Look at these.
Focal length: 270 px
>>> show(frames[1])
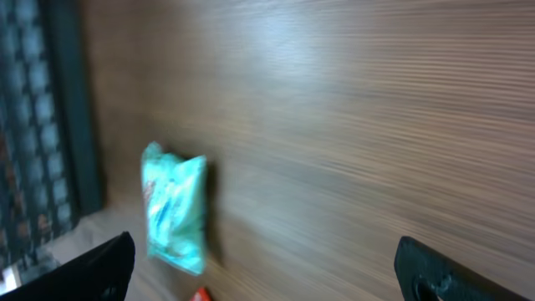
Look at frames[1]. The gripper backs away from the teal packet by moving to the right.
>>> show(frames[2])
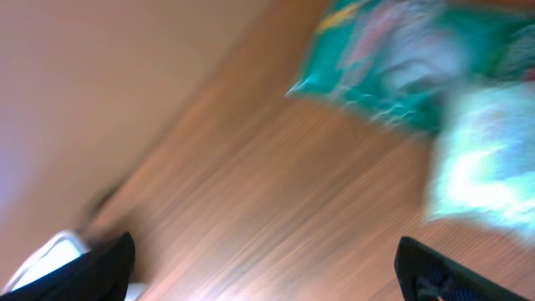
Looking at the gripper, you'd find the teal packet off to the right in this shot.
